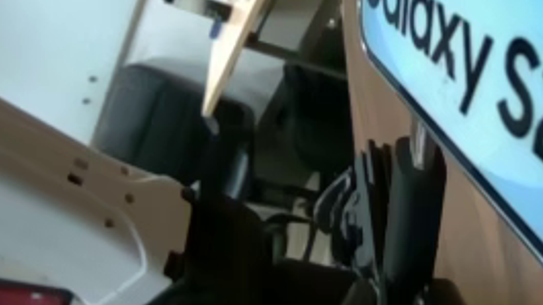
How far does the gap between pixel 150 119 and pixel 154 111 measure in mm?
36

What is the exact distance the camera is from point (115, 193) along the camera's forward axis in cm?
36.5

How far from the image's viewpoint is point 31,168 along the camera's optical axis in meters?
0.34

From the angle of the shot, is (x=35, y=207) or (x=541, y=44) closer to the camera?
(x=541, y=44)

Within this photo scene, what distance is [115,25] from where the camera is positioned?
109.49 inches

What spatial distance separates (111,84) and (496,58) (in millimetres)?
2968

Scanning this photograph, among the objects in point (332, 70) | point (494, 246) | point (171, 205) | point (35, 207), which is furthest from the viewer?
point (332, 70)

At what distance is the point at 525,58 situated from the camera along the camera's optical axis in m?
0.05

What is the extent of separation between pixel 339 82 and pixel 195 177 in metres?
0.69

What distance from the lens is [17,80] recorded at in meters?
2.92

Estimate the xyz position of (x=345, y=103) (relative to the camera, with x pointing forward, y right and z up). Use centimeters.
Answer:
(253.1, 28.4, 18.7)

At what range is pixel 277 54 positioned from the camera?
2.52m

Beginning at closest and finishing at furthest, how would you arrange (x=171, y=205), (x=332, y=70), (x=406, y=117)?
(x=171, y=205)
(x=406, y=117)
(x=332, y=70)

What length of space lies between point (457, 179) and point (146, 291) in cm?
19.2

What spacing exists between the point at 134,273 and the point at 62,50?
2639 mm

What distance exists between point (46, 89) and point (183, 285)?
2.74 m

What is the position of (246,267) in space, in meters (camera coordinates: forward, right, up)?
(0.403, -0.012, -0.064)

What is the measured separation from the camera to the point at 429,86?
0.07 metres

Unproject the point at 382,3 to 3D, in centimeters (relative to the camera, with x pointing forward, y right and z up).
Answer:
(8.7, 1.5, 2.0)

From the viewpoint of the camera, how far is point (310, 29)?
258.5 centimetres

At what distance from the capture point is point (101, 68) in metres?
2.89

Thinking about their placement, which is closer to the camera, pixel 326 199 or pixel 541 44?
pixel 541 44

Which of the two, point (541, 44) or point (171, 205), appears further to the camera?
point (171, 205)
